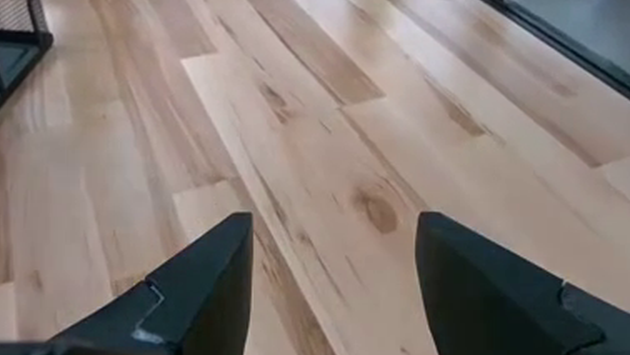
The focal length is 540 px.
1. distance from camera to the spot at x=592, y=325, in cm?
Approximately 6.5 centimeters.
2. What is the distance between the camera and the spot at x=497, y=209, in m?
Approximately 0.333 meters.
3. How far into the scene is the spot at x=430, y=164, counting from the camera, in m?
Approximately 0.357 meters.
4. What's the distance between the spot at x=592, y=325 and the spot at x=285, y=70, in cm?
Approximately 37.8 centimeters.
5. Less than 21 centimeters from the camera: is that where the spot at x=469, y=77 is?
No.
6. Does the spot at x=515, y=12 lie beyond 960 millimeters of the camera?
No.
